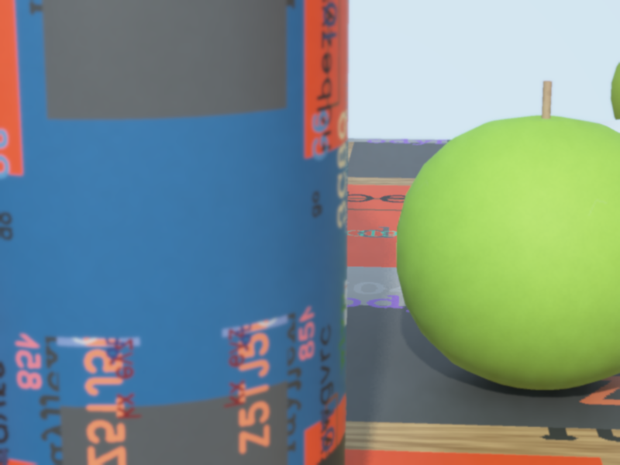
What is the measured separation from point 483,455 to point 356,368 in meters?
0.071

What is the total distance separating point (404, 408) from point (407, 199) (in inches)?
2.26

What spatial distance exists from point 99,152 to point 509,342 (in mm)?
178

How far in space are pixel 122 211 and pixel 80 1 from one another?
3.1 centimetres

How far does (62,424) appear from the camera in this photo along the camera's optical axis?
8.06 inches

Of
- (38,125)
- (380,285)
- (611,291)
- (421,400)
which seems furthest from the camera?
(380,285)

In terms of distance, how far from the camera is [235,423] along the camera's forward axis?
21.0 centimetres

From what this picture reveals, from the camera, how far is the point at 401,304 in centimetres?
45.8

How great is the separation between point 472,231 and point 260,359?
0.145 m

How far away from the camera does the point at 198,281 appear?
0.662ft

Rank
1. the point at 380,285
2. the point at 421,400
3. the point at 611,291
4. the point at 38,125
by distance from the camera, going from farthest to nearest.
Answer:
the point at 380,285 > the point at 421,400 > the point at 611,291 > the point at 38,125

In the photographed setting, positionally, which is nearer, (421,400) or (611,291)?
(611,291)

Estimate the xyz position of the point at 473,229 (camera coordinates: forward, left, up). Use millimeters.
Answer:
(345, -42, 1)

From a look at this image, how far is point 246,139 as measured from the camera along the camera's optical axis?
20.1cm

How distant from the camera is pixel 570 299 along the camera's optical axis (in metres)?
0.339

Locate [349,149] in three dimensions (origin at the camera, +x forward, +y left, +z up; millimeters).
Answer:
(757, -22, 47)

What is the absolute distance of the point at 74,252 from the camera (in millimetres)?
198

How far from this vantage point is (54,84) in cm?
19.2

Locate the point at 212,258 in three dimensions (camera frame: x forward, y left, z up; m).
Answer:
(0.202, 0.015, -0.004)

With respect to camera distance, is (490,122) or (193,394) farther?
(490,122)

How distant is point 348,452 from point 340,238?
0.120m

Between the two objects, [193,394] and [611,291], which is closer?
[193,394]

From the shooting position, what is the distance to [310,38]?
207mm
